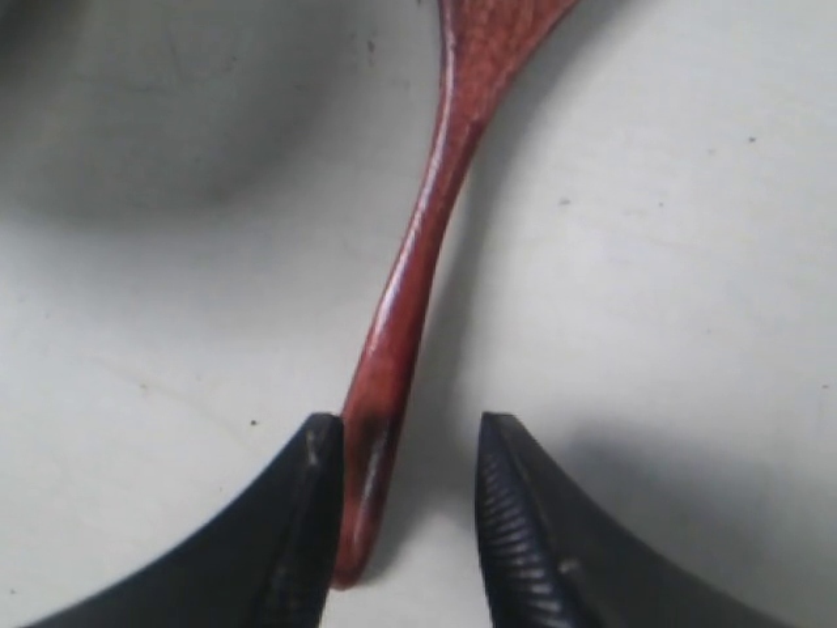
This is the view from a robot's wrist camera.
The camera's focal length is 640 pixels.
Determine the lateral and vertical displacement of the end effector required to align it with the handle at (x=419, y=249) in the gripper's frame. Use a full sentence.
To point right at the handle at (x=419, y=249), I need to shift 0.1 cm right and 3.5 cm up.
how far do I still have to push forward to be even with the handle at (x=419, y=249)
Use a full sentence.
Looking down the gripper's axis, the fingertips are behind the handle at (x=419, y=249) by 1.9 cm.
